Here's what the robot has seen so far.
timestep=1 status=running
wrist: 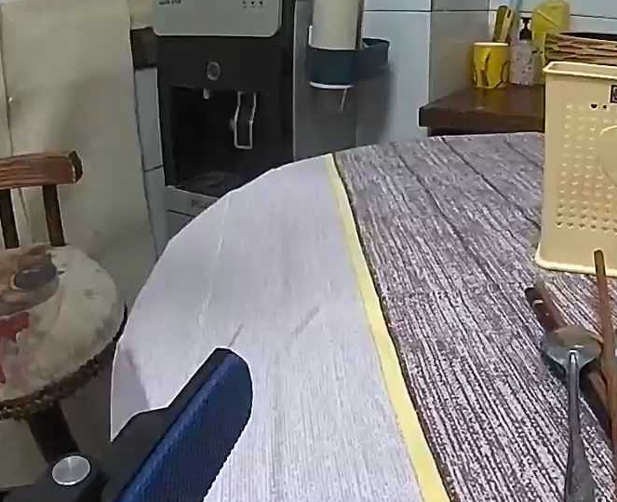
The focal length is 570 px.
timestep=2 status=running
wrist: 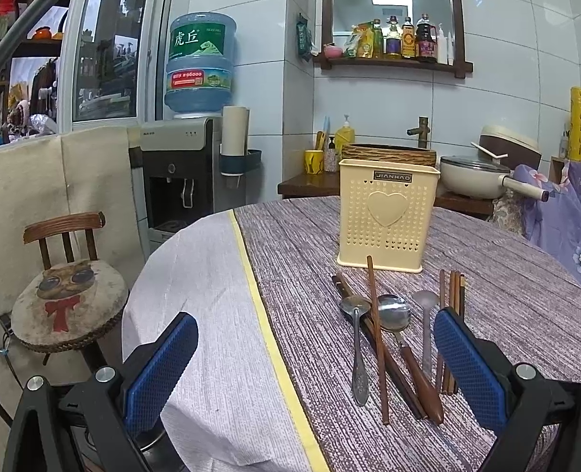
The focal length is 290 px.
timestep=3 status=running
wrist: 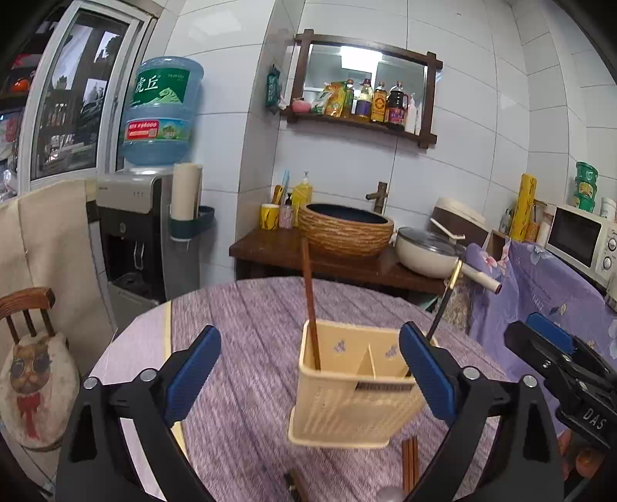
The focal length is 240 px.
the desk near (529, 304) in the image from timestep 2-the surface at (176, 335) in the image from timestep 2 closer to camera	The surface at (176, 335) in the image from timestep 2.
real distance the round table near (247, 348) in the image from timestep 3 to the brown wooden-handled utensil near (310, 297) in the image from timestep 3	0.217 m.
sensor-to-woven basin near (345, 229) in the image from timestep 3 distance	0.756 m.
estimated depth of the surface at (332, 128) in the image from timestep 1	1.082 m.
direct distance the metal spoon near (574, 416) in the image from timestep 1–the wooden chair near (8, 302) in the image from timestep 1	0.615 m.
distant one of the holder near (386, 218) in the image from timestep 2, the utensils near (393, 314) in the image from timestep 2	The holder.
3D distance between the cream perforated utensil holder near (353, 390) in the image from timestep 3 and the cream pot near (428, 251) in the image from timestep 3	0.661 m.
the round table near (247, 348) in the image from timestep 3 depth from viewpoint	0.370 m.
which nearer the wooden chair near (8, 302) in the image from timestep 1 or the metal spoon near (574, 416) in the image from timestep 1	The metal spoon.
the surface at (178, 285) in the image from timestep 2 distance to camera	0.374 m.
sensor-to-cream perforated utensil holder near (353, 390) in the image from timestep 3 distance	0.172 m.
